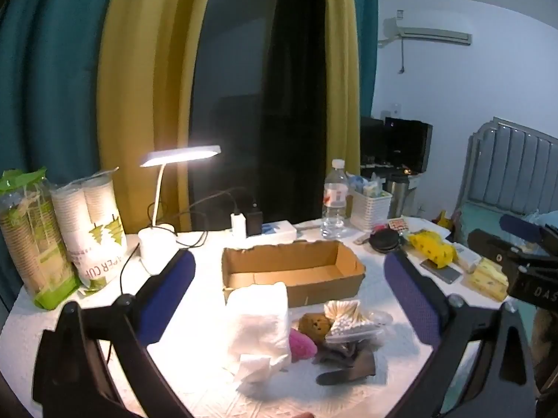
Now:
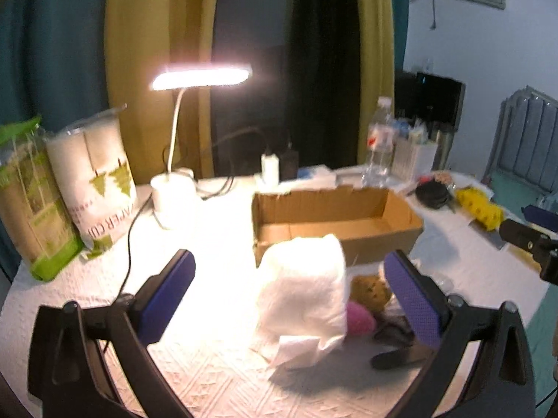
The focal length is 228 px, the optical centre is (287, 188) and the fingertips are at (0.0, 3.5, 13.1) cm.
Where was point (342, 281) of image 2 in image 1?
[285, 316]
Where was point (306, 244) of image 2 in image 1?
[260, 289]
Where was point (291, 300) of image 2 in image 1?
[249, 329]
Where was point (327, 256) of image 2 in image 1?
[275, 298]
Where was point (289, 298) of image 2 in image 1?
[247, 328]
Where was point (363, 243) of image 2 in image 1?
[313, 287]
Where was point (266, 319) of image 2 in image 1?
[232, 344]
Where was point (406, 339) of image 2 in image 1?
[347, 362]
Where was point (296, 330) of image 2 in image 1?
[253, 351]
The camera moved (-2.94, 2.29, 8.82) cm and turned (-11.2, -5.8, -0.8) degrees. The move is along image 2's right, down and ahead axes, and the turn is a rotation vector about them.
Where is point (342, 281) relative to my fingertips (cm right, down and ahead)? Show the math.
In image 1: (285, 316)
Lens distortion: too large to triangulate
Depth ~ 19.6 cm
Right of the camera ~ 5.1 cm
Down from the camera ~ 8.7 cm
Offset = (right, down, depth) - fingertips = (5.1, 8.7, 19.6) - (0.0, 3.5, 13.1) = (5.1, 5.2, 6.5) cm
If I closed now, would that point be between the fingertips? no
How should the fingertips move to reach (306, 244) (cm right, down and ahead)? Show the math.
In image 1: (260, 289)
Lens distortion: too large to triangulate
Depth ~ 23.3 cm
Right of the camera ~ 2.0 cm
Down from the camera ~ 5.9 cm
Offset = (right, down, depth) - fingertips = (2.0, 5.9, 23.3) - (0.0, 3.5, 13.1) = (2.0, 2.4, 10.2) cm
If I closed now, would that point be between the fingertips? no
